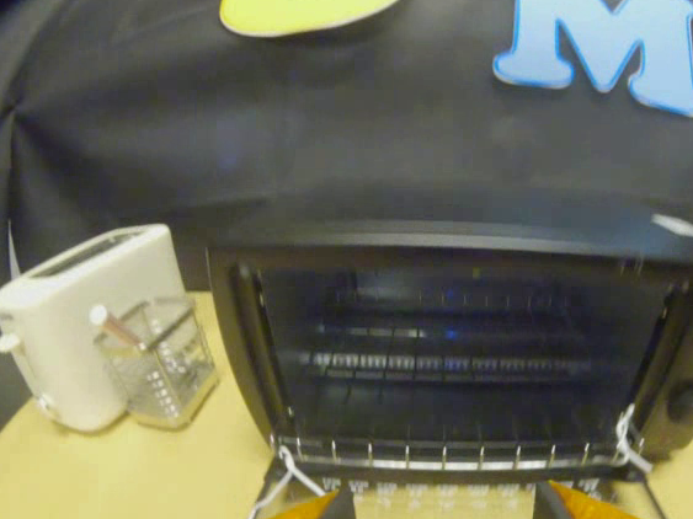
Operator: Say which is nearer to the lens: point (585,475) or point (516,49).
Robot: point (585,475)
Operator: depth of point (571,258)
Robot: 16.6 centimetres
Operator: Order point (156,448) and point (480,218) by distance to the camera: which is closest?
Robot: point (480,218)
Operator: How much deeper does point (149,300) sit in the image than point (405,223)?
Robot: 18.5 centimetres
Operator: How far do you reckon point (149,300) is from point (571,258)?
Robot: 40.2 centimetres
